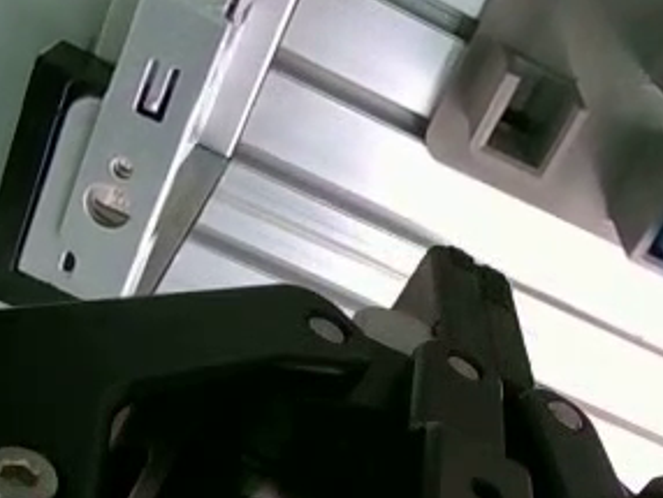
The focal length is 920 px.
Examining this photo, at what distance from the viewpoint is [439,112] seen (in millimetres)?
347

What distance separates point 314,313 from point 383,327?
0.02m

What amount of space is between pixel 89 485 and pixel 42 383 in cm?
1.4

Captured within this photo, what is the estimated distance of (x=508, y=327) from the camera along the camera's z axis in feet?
0.47

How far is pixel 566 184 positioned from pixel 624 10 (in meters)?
0.07

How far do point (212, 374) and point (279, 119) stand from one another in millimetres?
267

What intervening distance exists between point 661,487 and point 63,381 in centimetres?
7.6

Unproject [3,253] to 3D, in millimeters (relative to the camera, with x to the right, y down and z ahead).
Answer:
(-69, 1, 199)

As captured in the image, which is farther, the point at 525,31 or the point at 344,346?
the point at 525,31

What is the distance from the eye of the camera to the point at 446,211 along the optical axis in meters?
0.37

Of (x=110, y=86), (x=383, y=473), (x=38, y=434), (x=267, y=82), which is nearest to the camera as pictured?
(x=38, y=434)

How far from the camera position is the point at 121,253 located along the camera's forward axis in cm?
19.4

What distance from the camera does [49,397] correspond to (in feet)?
0.28

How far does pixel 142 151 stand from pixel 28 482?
116 millimetres

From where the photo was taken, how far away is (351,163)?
36.3 centimetres

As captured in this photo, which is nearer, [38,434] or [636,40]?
[38,434]

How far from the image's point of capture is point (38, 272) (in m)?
0.20

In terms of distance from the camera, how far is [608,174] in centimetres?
34.8

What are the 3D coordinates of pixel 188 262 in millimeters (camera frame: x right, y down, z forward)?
(-59, 7, 389)

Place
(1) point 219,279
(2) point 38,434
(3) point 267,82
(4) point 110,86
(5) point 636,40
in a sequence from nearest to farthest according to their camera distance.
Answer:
(2) point 38,434 < (4) point 110,86 < (5) point 636,40 < (3) point 267,82 < (1) point 219,279

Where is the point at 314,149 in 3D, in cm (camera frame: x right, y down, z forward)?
(-0.6, -3.8, 36.3)

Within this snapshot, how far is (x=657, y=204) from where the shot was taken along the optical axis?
0.32 meters

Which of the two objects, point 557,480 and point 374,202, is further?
point 374,202
